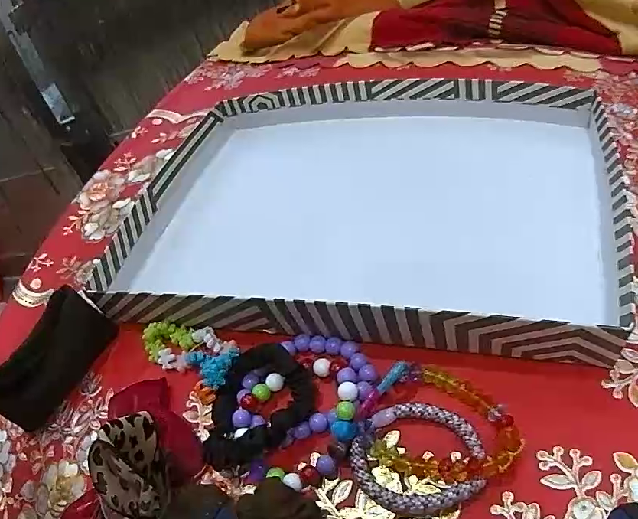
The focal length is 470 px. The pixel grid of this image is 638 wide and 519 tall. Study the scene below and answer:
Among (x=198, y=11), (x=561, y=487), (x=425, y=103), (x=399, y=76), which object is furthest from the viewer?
(x=198, y=11)

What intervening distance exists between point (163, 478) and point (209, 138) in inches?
12.11

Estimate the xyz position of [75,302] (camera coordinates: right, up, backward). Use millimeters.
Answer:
(-166, -19, -290)

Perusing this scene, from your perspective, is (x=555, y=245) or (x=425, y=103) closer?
(x=555, y=245)

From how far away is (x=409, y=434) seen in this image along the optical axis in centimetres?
20.4

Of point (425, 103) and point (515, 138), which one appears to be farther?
point (425, 103)

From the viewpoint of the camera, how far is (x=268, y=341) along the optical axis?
10.41 inches

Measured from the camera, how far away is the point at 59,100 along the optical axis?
115.1 cm

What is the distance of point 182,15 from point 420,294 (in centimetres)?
91.7

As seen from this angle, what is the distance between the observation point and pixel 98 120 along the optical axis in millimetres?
1202

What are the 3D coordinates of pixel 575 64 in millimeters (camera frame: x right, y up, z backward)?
(245, 219, -409)

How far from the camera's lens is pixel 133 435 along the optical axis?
7.63 inches

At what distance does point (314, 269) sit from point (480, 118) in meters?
0.192

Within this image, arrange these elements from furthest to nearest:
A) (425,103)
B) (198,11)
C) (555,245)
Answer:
(198,11), (425,103), (555,245)

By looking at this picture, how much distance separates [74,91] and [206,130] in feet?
3.285

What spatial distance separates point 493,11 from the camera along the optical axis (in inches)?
19.06

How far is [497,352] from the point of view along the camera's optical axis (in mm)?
213

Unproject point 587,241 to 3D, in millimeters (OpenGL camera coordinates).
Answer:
(157, 17, -250)

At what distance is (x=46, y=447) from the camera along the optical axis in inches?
10.74

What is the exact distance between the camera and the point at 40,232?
1.604 metres

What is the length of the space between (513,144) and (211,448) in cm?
29.1

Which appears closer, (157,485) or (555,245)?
(157,485)

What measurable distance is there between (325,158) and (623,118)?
254mm
